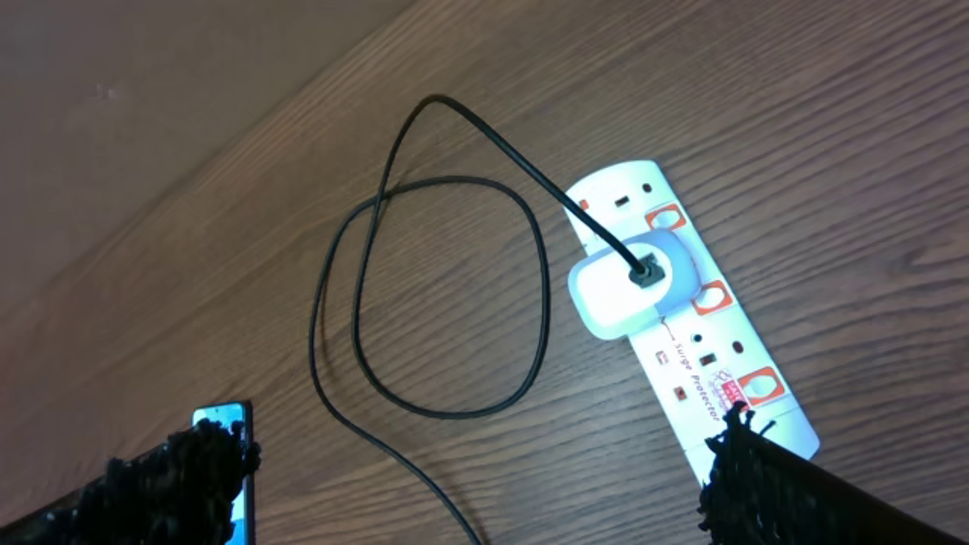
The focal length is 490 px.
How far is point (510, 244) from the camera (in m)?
0.37
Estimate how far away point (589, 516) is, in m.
0.32
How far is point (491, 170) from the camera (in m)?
0.39
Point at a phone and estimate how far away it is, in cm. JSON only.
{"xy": [239, 409], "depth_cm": 45.8}
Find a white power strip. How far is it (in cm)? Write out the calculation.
Position in the image: (712, 370)
Endpoints: (634, 348), (734, 298)
Size in the image = √((734 - 634)² + (348 - 298)²) = 112 px
Actual size ≈ 6.4 cm
Depth = focal length × actual size / size in the image = 490 × 6.4 / 112 = 28.0 cm
